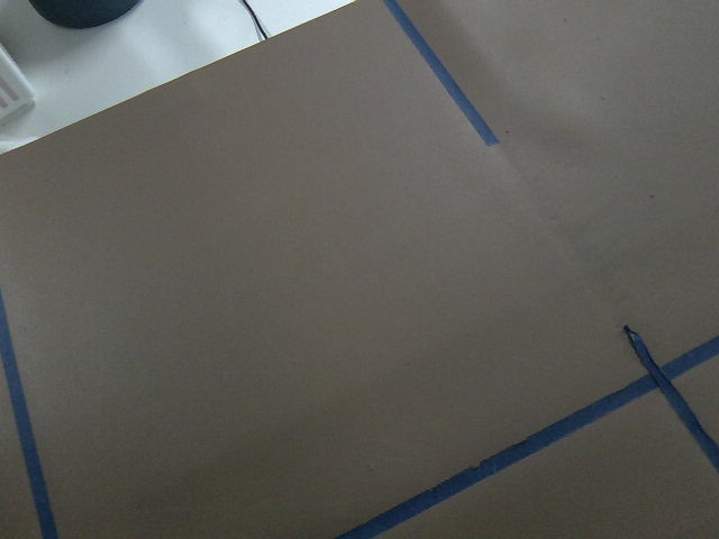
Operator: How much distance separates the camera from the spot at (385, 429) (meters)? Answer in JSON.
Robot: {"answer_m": 0.348}
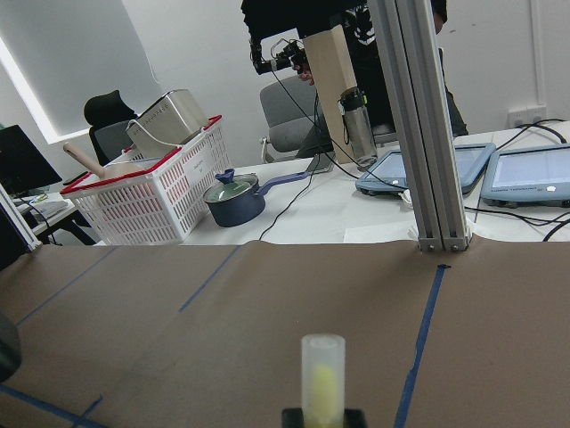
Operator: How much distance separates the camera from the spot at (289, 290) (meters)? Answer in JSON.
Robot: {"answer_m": 0.645}
